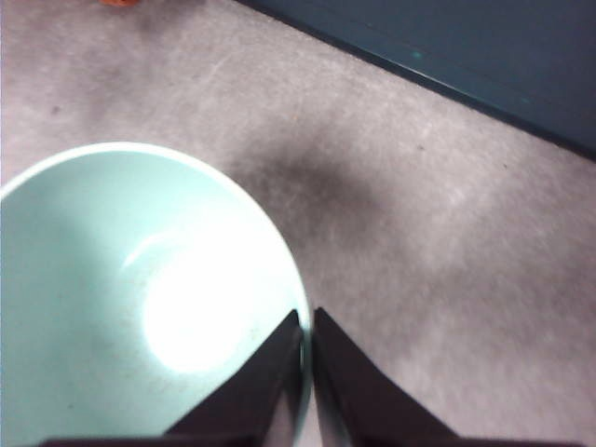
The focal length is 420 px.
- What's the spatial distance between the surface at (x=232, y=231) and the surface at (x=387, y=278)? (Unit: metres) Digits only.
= 0.069
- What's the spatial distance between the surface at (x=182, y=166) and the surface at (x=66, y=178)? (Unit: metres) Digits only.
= 0.040
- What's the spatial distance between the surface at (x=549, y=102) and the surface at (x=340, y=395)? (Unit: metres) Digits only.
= 0.151
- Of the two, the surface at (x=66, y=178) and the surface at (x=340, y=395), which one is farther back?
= surface at (x=66, y=178)
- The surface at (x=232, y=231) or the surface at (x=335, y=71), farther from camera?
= surface at (x=335, y=71)
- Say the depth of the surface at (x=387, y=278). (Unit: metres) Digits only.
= 0.178
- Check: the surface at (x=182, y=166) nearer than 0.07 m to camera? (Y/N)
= N
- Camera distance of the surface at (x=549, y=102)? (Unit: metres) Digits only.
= 0.169
